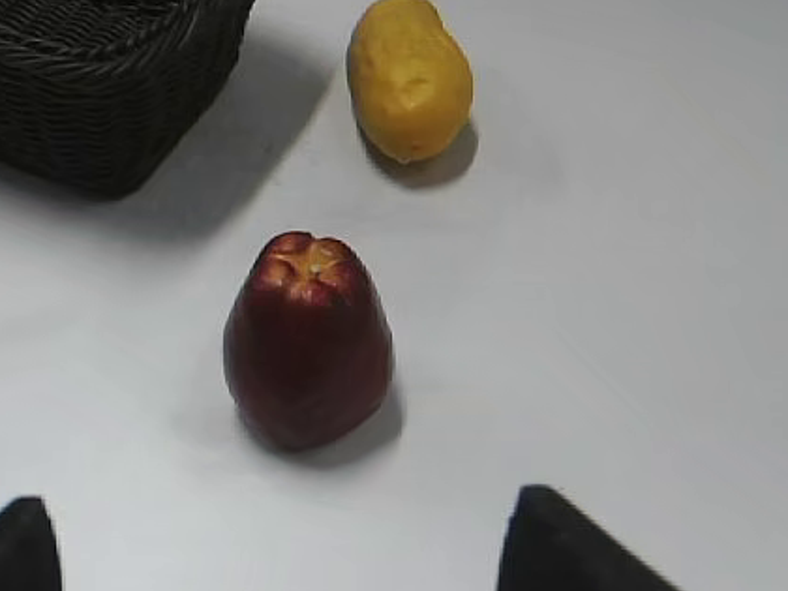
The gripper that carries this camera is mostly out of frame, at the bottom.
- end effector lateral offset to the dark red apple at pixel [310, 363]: 0.5 inches to the right
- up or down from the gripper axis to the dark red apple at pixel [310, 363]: down
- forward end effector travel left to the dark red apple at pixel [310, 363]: 8.3 inches
